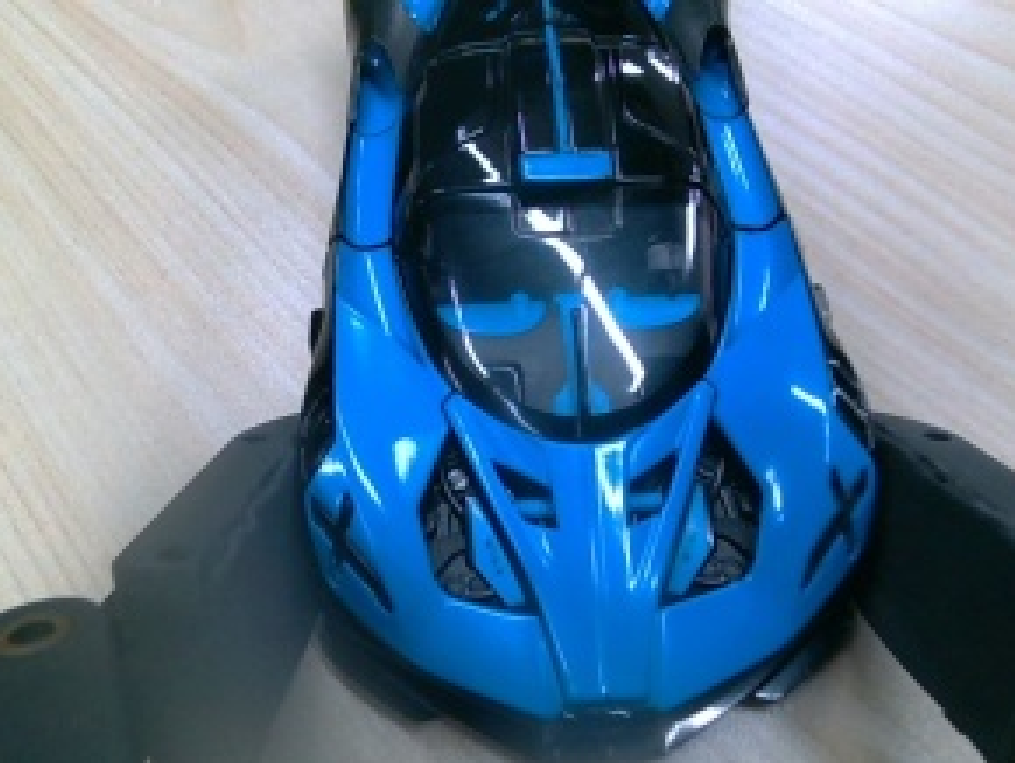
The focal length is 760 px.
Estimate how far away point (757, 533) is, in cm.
7.5
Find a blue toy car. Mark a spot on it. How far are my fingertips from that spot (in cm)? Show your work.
Where the fingertips would meet: at (577, 463), depth ≈ 11.2 cm
Blue toy car: at (586, 463), depth ≈ 7.6 cm
Forward = object depth - fingertip depth = 7.6 - 11.2 = -3.6 cm
Right of the fingertips ≈ -0.2 cm
Down from the fingertips ≈ -0.2 cm
Distance = sqrt(forward^2 + right^2 + down^2) = sqrt((-3.6)^2 + (-0.2)^2 + (-0.2)^2) = 3.6 cm
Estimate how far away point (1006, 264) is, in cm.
13.1
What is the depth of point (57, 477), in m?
0.114
